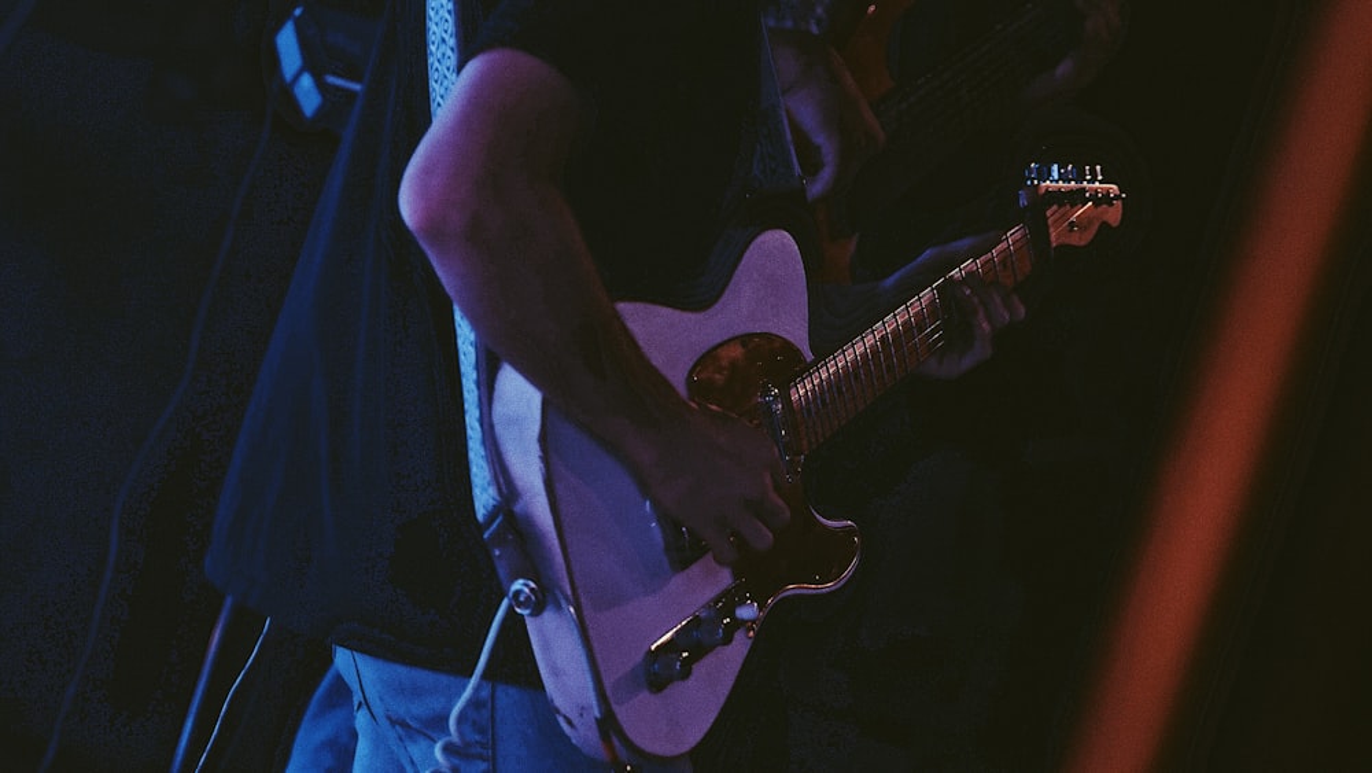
### Need depth of the white electric guitar located at (645, 567) from the camera.
A. 1.43 meters B. 3.06 meters C. 0.31 meters D. 0.67 meters
A

### How far is the guitar neck located at (893, 346) from where the picture was taken?
A. 5.93 meters B. 2.61 meters C. 1.73 meters D. 3.93 meters
C

